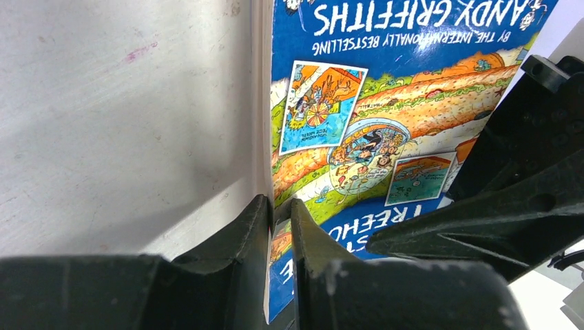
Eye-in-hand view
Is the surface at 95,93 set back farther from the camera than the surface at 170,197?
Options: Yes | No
No
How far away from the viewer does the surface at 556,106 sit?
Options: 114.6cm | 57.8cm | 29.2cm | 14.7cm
14.7cm
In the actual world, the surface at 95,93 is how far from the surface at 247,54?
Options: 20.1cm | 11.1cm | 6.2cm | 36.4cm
6.2cm
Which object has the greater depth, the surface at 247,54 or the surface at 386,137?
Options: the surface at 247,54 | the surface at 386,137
the surface at 386,137
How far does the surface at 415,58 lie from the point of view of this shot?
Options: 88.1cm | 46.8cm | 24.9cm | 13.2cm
13.2cm
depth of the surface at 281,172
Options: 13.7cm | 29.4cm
13.7cm
